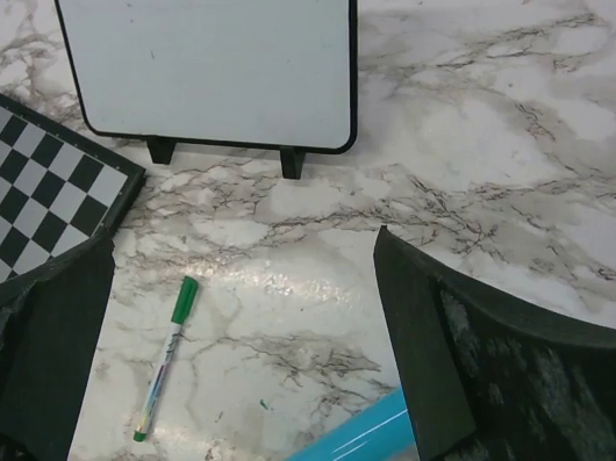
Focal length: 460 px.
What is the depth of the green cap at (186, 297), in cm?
39.9
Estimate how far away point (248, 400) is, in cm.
36.6
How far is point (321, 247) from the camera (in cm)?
38.6
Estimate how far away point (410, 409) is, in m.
0.115
